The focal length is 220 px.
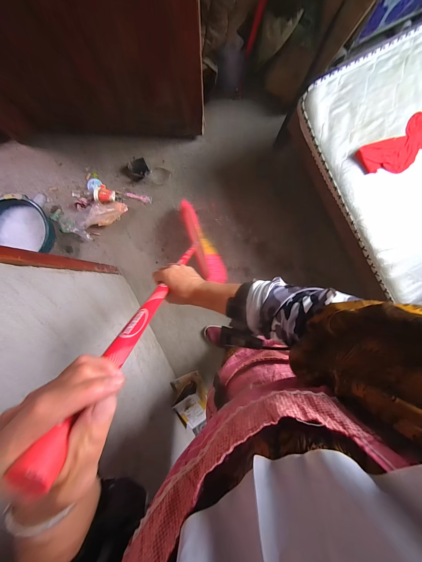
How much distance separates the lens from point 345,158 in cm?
78.8

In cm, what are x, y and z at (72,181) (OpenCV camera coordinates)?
(-66.7, -48.0, 108.0)

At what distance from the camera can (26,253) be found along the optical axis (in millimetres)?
527

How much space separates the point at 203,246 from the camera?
1065 millimetres

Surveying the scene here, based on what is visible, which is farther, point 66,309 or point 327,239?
point 327,239

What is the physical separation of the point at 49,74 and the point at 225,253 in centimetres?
97.6

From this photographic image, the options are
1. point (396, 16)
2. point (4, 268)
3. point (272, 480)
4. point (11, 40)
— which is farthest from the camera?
point (396, 16)

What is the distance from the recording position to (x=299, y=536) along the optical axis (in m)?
0.111

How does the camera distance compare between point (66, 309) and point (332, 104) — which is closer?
point (66, 309)

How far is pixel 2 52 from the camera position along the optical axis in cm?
76.5

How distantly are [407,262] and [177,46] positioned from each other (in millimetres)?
1060

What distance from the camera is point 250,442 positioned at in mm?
163

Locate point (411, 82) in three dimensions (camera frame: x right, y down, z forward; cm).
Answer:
(72.1, -71.5, 80.8)

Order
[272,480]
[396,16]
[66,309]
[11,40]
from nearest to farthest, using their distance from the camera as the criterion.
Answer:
[272,480] < [66,309] < [11,40] < [396,16]

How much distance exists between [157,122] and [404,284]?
47.14 inches

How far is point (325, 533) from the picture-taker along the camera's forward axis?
106mm

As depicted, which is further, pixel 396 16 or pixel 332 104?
pixel 396 16

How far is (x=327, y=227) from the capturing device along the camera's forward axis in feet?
3.520

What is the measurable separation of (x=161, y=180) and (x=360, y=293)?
1070 mm

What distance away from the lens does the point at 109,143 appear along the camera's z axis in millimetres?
1085

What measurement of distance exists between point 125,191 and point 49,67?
474 mm

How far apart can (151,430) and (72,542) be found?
22.85 inches

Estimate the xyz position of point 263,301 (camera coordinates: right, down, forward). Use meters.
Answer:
(0.071, 0.028, 0.304)
